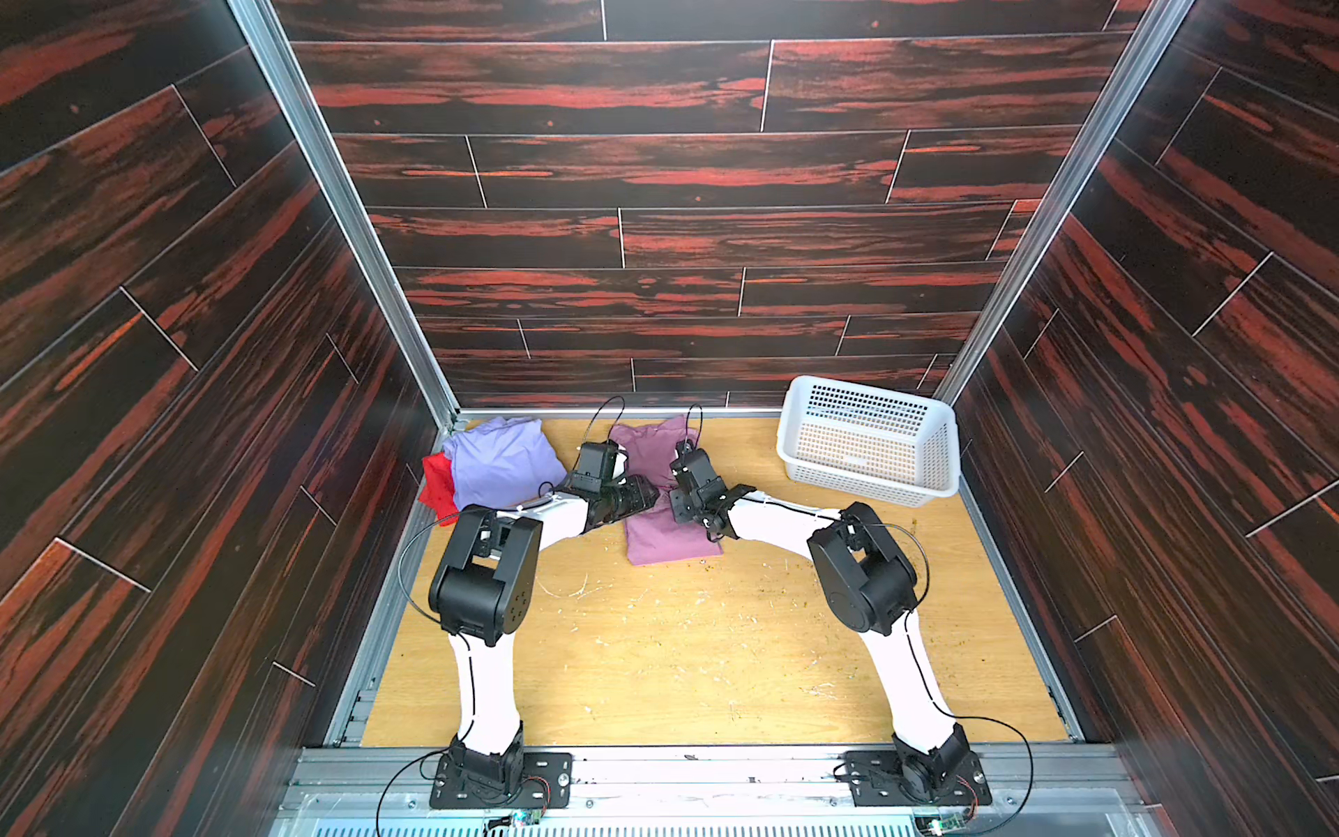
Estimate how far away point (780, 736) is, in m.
0.80
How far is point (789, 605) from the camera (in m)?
0.93
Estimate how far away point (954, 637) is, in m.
0.89
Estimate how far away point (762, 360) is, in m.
1.13
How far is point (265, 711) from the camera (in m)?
0.70
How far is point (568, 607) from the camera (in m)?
0.93
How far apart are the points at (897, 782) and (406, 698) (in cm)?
77.1
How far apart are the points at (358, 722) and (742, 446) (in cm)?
88.4
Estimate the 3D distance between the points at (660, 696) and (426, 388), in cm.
83.3
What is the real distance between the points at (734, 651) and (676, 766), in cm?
19.7
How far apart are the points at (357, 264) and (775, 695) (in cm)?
104.6
